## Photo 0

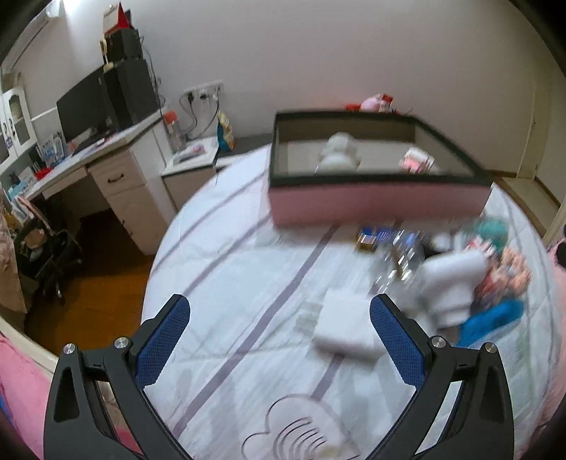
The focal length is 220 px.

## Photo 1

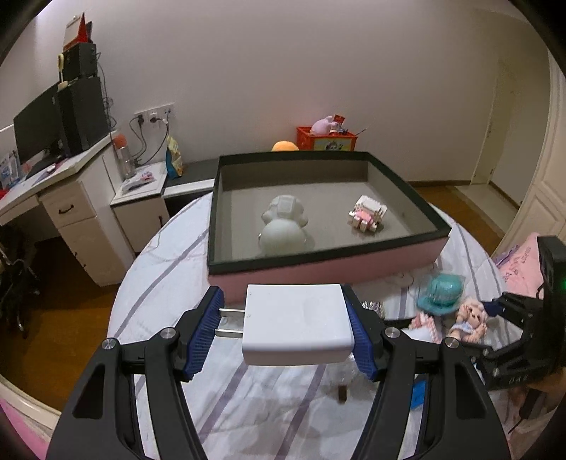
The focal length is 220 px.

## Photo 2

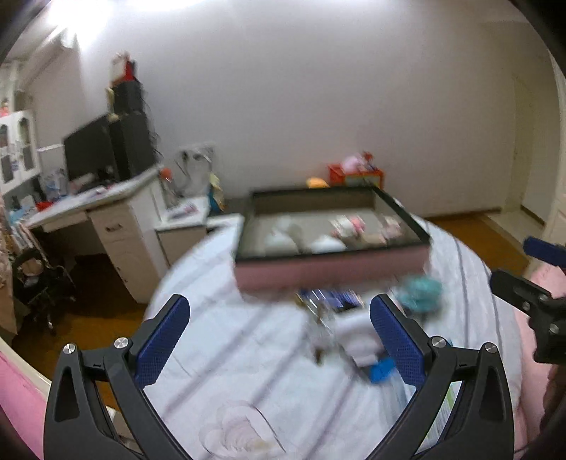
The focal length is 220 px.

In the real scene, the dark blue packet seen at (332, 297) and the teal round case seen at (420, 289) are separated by 4.4 inches, point to point.
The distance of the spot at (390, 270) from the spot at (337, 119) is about 51.2 inches.
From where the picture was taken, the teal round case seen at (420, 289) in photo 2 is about 8.4 inches away.
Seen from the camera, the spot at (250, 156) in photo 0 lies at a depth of 13.6 inches.
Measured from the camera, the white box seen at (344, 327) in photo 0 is 4.9 inches away.
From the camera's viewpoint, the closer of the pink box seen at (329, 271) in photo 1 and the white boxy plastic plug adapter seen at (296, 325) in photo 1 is the white boxy plastic plug adapter.
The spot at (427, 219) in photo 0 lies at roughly 8.1 inches from the camera.
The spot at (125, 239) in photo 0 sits 52.3 inches from the camera.
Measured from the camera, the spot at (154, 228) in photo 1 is 40.1 inches away.
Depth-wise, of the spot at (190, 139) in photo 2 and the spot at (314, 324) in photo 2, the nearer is the spot at (314, 324) in photo 2.
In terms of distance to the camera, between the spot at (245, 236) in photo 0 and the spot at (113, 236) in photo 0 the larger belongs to the spot at (113, 236) in photo 0.
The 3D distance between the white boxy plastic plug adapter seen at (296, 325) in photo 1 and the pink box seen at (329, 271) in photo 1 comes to 4.7 inches.
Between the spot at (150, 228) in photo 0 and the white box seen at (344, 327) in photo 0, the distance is 46.8 inches.
